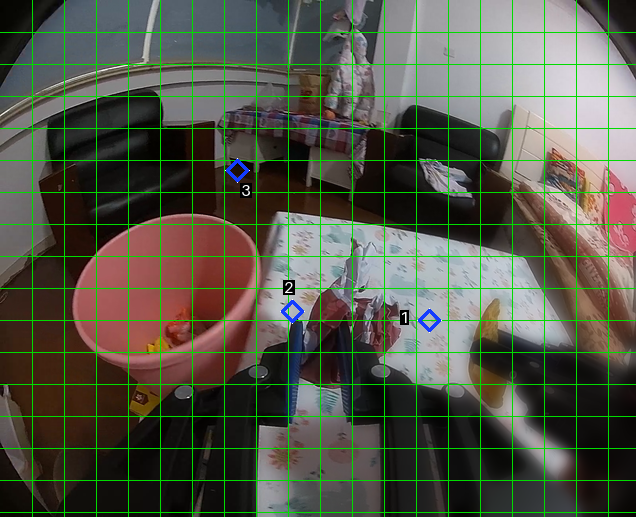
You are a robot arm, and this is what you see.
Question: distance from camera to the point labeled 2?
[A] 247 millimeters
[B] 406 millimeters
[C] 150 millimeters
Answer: A

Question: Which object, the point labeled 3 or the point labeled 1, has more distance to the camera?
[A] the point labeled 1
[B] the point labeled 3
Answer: B

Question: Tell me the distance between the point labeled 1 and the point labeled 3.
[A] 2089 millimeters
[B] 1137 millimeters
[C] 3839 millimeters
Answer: A

